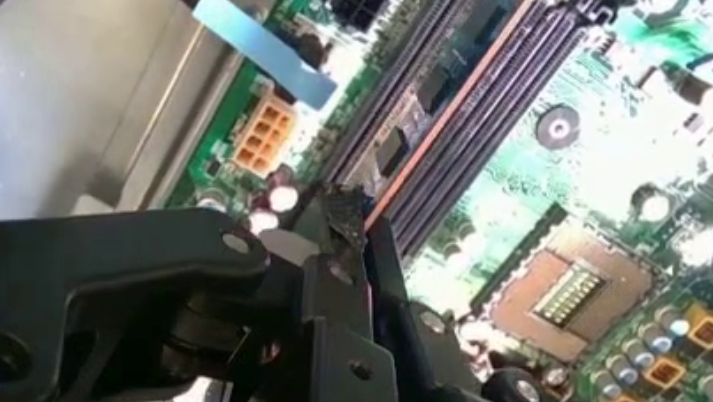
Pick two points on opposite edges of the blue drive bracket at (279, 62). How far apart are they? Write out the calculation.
Real size ~ 3.6 cm
Endpoints: (200, 0), (328, 100)
Apparent size = sqrt((328 - 200)**2 + (100 - 0)**2) = 162 px
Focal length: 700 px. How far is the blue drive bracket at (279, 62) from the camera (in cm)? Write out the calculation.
Depth = focal length * real size / apparent size = 700 * 3.6 / 162 = 15.6 cm
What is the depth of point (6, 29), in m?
0.186
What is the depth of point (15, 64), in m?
0.191
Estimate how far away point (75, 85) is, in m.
0.195
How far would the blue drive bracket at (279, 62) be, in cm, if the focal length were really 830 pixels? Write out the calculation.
Depth = focal length * real size / apparent size = 830 * 3.6 / 162 = 18.4 cm
